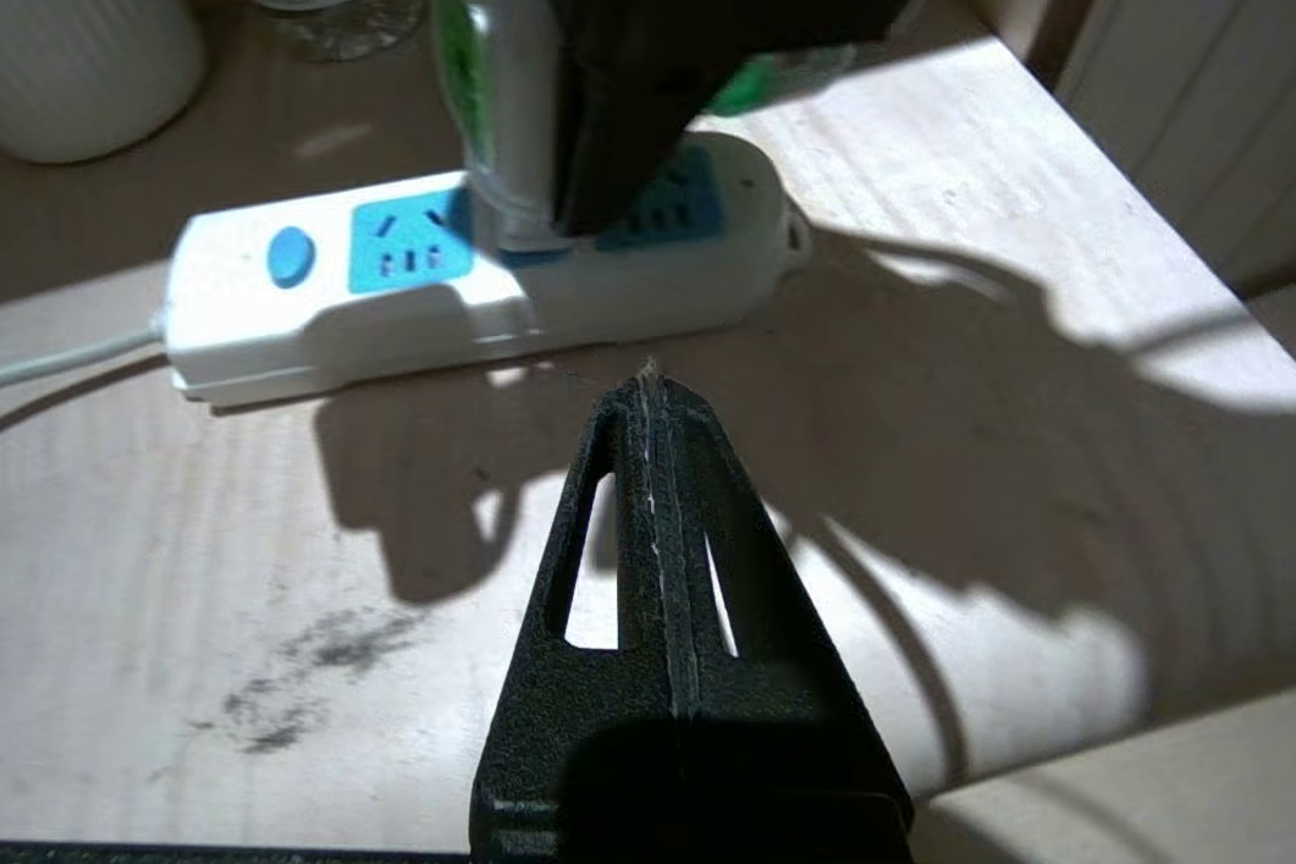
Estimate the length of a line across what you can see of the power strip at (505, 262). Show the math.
Physical size: about 16.6 cm
Opposite edges: (164, 319), (795, 214)
Size in the image = sqrt((795 - 164)^2 + (319 - 214)^2) = 640 px
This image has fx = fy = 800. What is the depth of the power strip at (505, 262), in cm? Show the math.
Depth = focal length * physical size / size in the image = 800 * 16.6 / 640 = 20.8 cm
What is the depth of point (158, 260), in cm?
26.6
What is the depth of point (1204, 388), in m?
0.193
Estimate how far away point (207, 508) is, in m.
0.213
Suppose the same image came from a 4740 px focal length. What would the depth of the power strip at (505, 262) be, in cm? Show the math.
Depth = focal length * physical size / size in the image = 4740 * 16.6 / 640 = 122.9 cm
